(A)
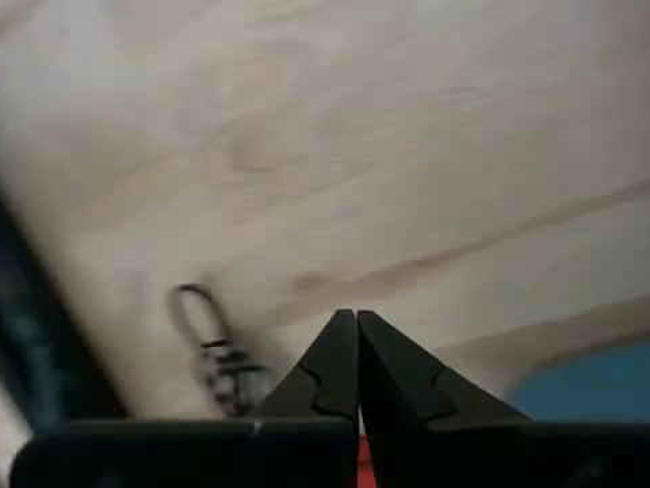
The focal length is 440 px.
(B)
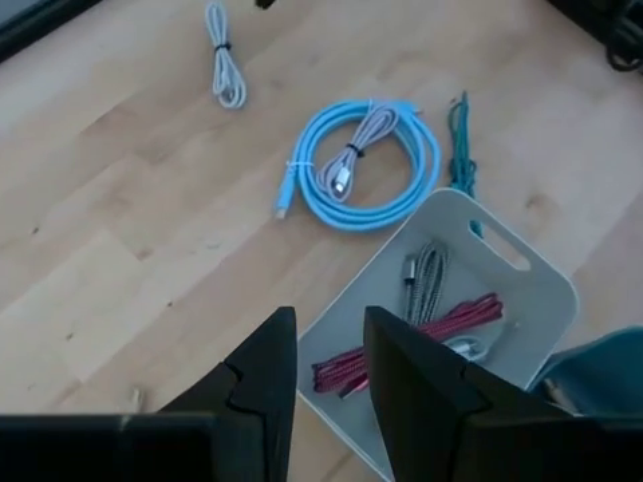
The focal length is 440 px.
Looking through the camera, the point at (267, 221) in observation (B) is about 40.2 centimetres away.
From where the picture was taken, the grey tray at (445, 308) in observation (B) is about 39.0 centimetres away.
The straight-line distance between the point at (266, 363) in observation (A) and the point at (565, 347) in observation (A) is 15.9 centimetres.
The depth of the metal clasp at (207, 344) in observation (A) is 27.0 centimetres.
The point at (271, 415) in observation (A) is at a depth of 5.8 centimetres.
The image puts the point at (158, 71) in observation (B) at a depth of 43.2 centimetres.
